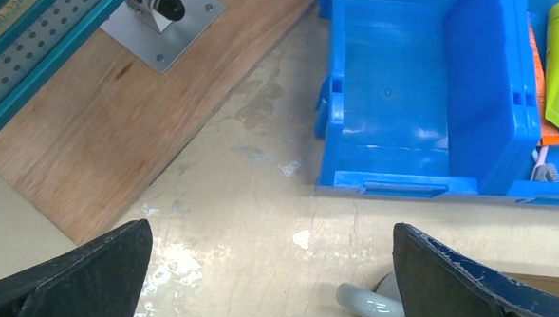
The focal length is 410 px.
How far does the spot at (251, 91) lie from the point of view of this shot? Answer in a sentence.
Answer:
In camera coordinates, the spot at (251, 91) has a depth of 16.8 in.
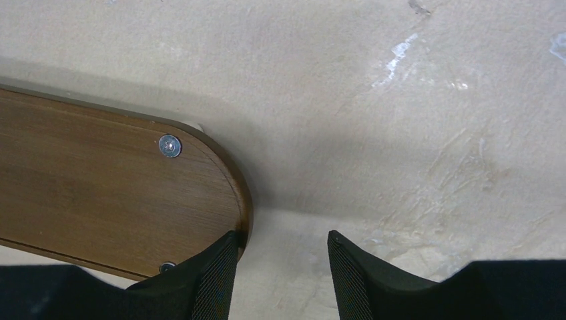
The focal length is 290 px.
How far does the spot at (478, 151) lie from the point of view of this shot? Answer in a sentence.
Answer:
In camera coordinates, the spot at (478, 151) has a depth of 5.8 in.
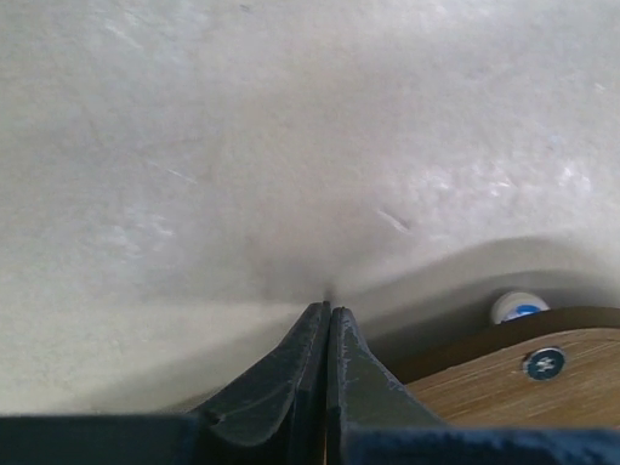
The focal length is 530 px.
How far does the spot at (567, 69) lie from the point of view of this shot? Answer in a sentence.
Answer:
In camera coordinates, the spot at (567, 69) has a depth of 4.9 in.
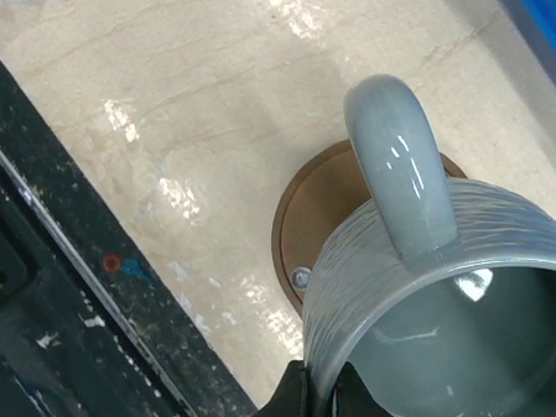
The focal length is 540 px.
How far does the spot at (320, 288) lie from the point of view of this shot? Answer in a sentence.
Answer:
In camera coordinates, the spot at (320, 288) has a depth of 6.1 in.
